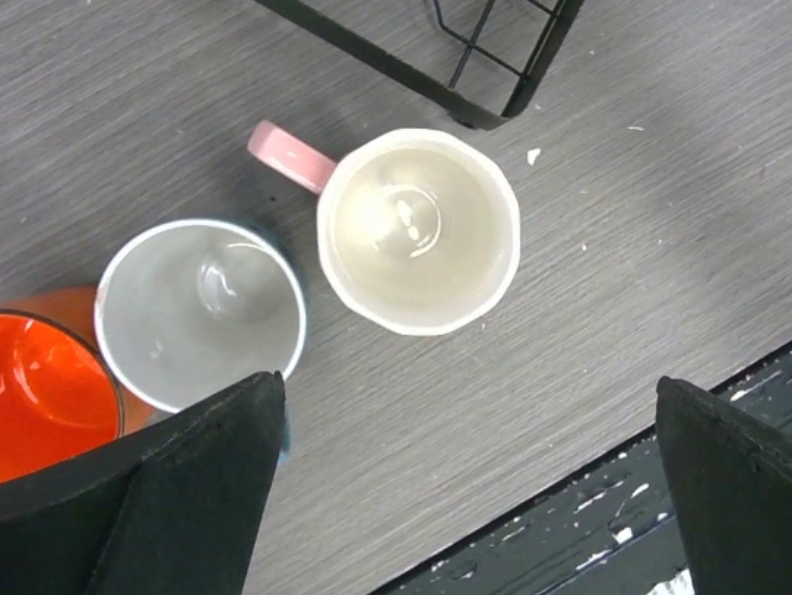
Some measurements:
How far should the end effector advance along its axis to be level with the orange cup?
9.2 cm
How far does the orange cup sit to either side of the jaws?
Left 24.1 cm
